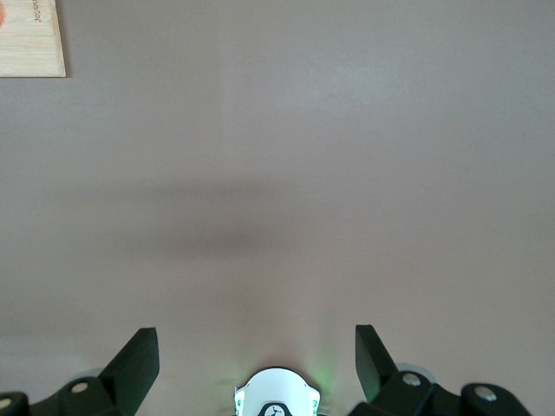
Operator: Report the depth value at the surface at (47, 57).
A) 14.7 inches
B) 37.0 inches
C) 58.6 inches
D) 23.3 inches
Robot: D
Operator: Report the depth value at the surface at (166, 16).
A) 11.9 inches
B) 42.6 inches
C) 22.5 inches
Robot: C
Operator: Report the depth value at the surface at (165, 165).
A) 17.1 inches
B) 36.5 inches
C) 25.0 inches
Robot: C
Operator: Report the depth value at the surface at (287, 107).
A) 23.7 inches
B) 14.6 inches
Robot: A
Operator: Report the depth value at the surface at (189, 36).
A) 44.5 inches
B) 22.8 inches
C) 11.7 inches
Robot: B
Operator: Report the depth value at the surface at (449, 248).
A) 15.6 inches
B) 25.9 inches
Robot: B
